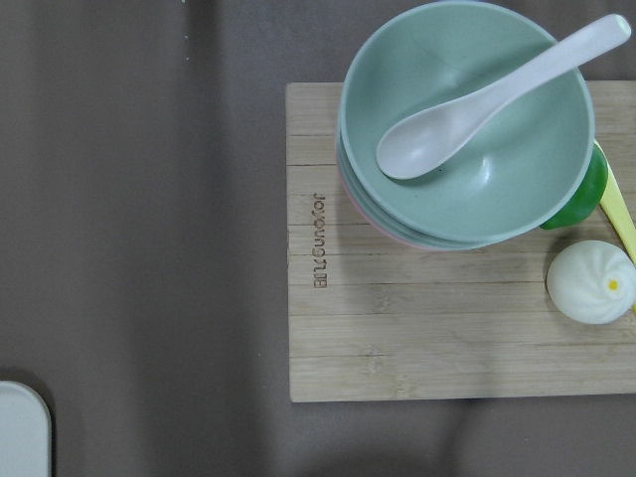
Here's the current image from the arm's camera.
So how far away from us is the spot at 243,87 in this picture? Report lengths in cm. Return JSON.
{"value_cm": 35.7}
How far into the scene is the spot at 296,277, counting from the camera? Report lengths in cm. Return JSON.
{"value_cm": 34.2}
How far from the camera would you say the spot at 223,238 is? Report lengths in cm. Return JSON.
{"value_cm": 35.2}
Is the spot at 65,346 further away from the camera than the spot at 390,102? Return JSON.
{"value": true}
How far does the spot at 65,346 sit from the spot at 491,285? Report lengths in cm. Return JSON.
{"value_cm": 32.5}
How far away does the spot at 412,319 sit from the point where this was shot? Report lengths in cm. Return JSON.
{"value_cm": 34.2}
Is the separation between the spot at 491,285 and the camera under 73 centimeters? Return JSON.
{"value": true}
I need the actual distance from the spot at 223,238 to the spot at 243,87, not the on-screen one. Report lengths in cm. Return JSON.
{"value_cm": 11.8}
